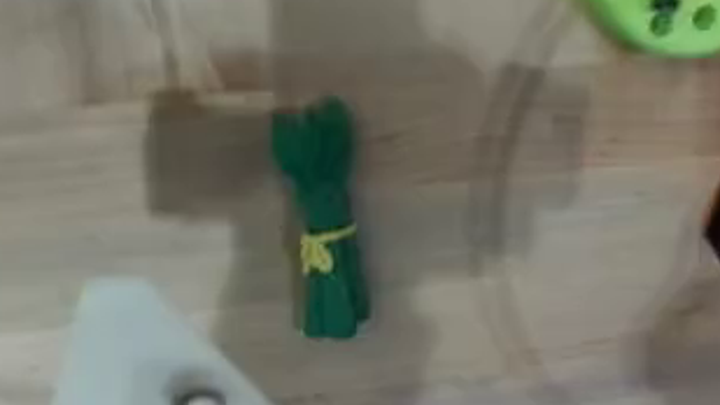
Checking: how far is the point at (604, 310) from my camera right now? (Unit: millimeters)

Approximately 397 mm.

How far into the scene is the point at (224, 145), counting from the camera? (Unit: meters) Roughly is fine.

0.36 m from the camera.

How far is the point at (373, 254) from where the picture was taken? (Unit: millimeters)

It's 374 mm away.

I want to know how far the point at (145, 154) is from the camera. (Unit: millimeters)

It's roughly 351 mm from the lens.

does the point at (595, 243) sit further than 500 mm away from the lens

No.

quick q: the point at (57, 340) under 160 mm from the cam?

No.

